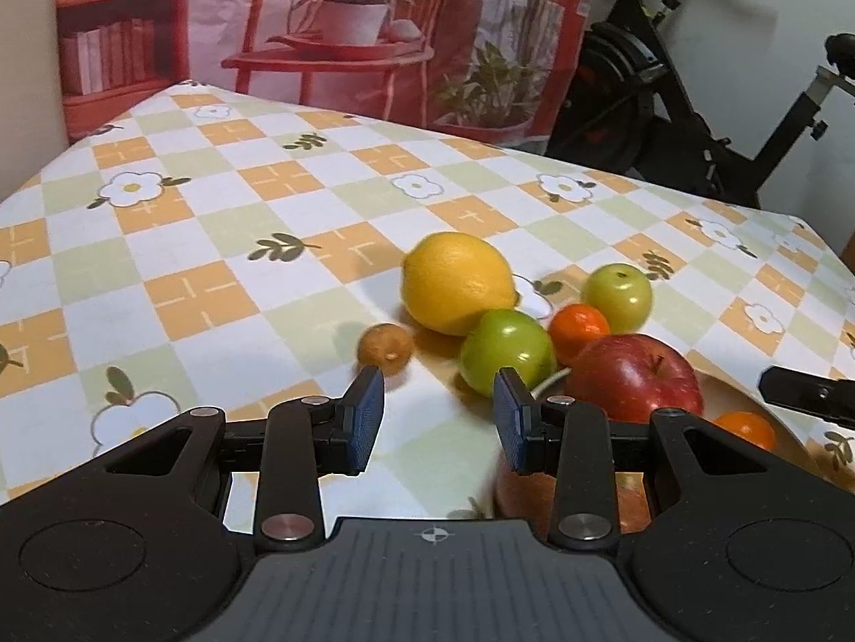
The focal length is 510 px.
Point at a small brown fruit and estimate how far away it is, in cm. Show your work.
Position in the image: (384, 346)
Edges: (360, 336), (409, 358)
Apparent span = sqrt((409 - 360)^2 + (358 - 336)^2) = 54 px
Real span ≈ 2.6 cm
Distance = focal length * real span / apparent span = 510 * 2.6 / 54 = 24.6 cm
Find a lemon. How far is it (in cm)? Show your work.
Position in the image: (454, 276)
Edges: (406, 309), (500, 253)
Apparent span = sqrt((500 - 406)^2 + (309 - 253)^2) = 109 px
Real span ≈ 6.0 cm
Distance = focal length * real span / apparent span = 510 * 6.0 / 109 = 28.1 cm
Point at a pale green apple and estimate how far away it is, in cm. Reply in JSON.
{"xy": [615, 288], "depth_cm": 29.8}
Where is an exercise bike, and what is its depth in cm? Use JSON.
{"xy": [608, 127], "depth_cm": 140.5}
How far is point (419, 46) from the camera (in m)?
1.003
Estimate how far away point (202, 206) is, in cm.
34.9
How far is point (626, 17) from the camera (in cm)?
126.0
